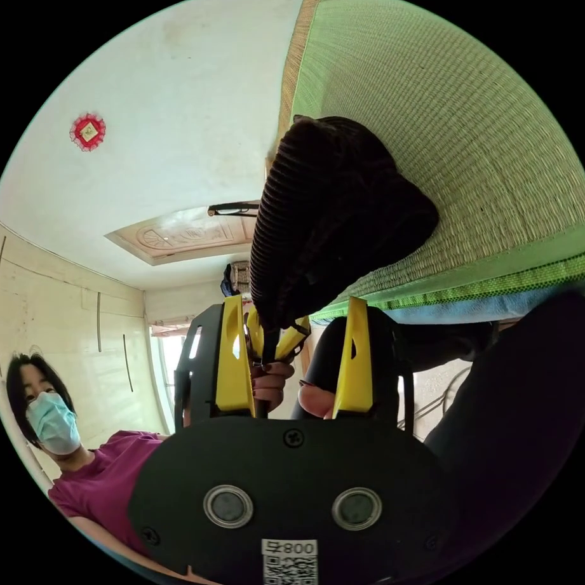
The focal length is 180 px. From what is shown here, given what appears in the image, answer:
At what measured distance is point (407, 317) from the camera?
250 millimetres

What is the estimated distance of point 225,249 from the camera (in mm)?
3030

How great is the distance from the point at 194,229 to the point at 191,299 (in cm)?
228.4

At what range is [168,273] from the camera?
328.2 cm

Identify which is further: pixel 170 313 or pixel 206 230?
pixel 170 313

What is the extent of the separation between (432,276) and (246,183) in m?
1.801

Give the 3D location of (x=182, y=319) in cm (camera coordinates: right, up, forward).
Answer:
(-267.8, -61.7, 386.4)

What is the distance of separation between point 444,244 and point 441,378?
1139mm

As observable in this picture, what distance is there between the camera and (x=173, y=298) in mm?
3917

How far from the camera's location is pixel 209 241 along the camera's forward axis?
2748mm

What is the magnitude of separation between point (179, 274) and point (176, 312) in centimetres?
105.2

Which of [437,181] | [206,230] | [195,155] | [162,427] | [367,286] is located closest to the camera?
[437,181]

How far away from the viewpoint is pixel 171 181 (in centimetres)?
124.1

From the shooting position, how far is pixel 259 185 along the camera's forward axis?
1573mm

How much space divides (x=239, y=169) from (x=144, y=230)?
68.98 inches

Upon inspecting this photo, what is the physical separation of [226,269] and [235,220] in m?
1.210

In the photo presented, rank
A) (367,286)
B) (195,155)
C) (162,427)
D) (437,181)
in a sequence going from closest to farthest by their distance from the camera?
(437,181), (367,286), (195,155), (162,427)

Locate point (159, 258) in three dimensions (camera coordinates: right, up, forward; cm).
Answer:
(-252.0, 67.4, 282.7)

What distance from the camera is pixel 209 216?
189.9 cm

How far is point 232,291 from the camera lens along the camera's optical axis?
3100mm

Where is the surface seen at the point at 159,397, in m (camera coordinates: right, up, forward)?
(-3.577, -2.711, 3.468)

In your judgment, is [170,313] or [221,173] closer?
[221,173]

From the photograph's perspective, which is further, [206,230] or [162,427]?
[162,427]
